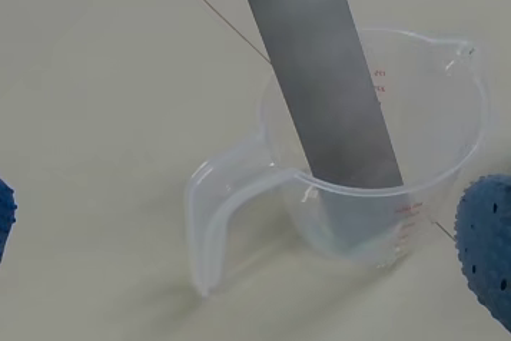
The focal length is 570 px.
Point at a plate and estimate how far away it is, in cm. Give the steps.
Position in the image: (321, 89)
Endpoints: (279, 82), (364, 54)
Span in the image = √((364 - 279)² + (82 - 54)²) = 89 px
Real span ≈ 4.3 cm
Distance from the camera = focal length × real span / span in the image = 570 × 4.3 / 89 = 27.5 cm
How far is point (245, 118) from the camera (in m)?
0.355
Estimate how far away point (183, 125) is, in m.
0.358
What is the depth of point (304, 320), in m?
0.273
